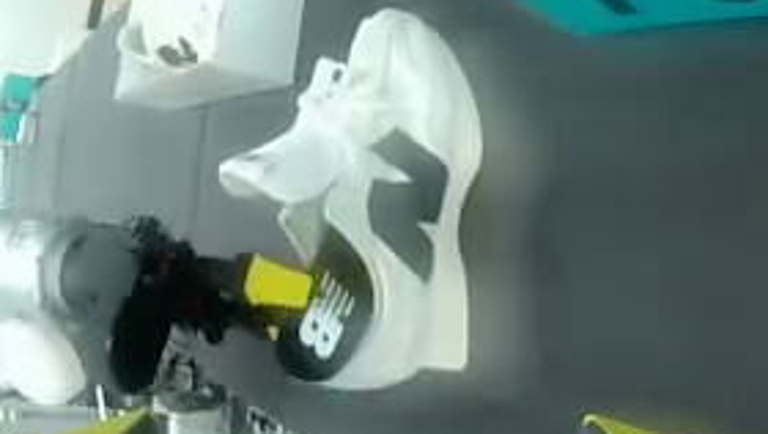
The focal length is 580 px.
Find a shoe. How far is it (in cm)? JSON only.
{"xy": [368, 179], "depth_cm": 38.7}
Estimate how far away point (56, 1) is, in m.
4.202
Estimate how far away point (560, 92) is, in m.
0.370
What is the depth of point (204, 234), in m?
0.765
